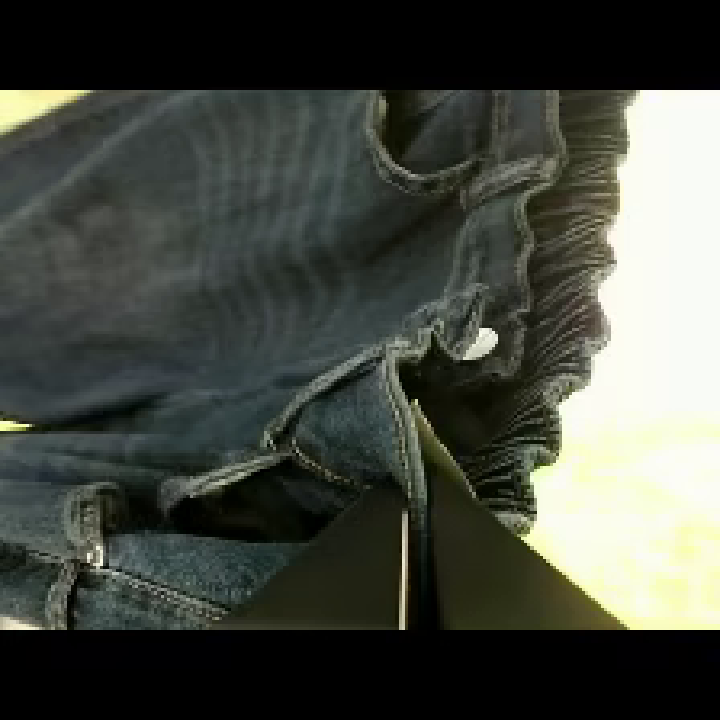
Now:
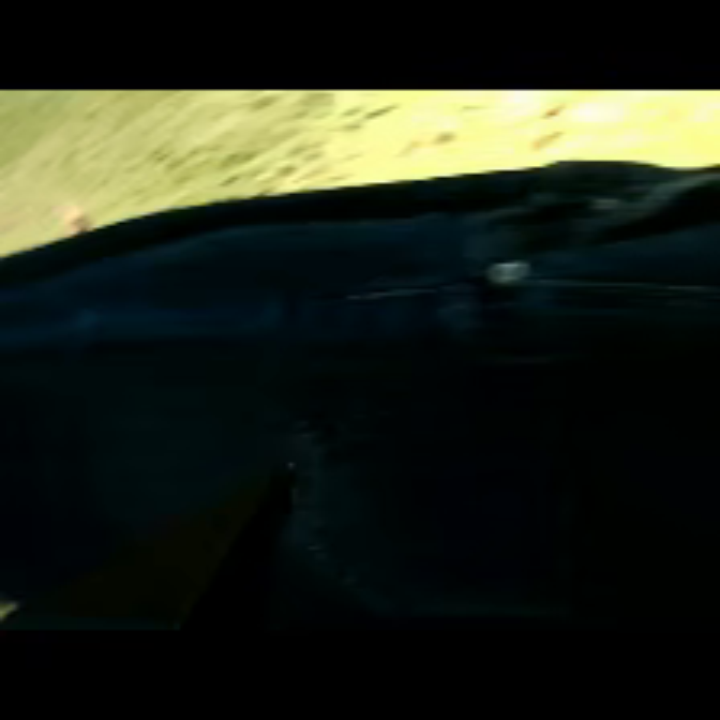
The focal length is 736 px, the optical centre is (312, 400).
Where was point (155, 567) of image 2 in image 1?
on the gripper
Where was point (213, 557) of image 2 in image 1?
on the gripper
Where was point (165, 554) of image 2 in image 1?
on the gripper
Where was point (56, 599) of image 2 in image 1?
on the gripper
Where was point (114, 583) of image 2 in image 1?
on the gripper
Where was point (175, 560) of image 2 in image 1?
on the gripper
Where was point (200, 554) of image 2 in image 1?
on the gripper
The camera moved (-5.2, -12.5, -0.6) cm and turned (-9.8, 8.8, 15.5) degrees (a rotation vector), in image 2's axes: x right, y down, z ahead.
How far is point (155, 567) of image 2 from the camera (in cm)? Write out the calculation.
Match in image 1: it moves with the camera, so can't triangulate
Depth by eye ≈ 11.5 cm
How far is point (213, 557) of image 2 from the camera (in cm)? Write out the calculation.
Match in image 1: it moves with the camera, so can't triangulate
Depth by eye ≈ 12.2 cm
